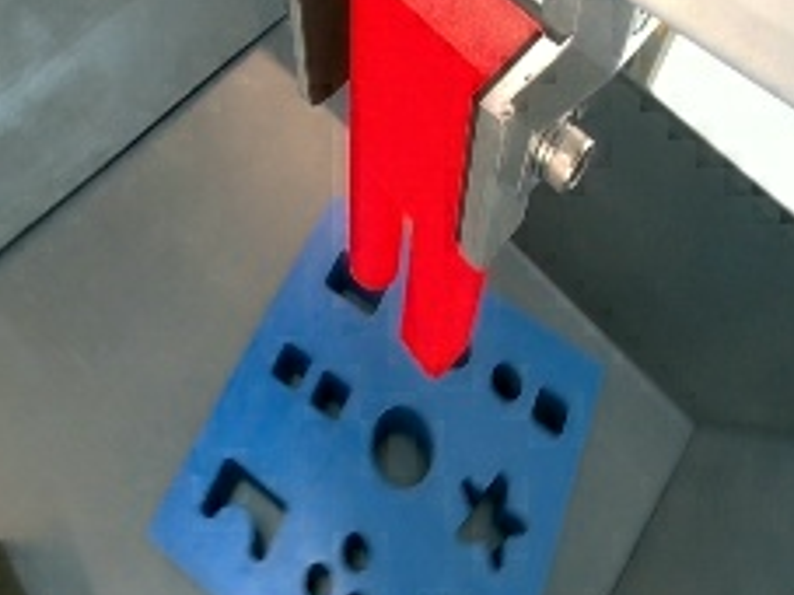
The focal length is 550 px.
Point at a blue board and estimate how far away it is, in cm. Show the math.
Pixel: (386, 526)
Endpoints: (228, 389), (547, 571)
Span in pixels = √((547 - 228)² + (571 - 389)²) = 367 px
True span ≈ 22.8 cm
Depth = focal length · true span / span in pixels = 550 · 22.8 / 367 = 34.2 cm
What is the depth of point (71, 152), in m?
0.491
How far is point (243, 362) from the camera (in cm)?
38.7
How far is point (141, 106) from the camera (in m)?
0.519
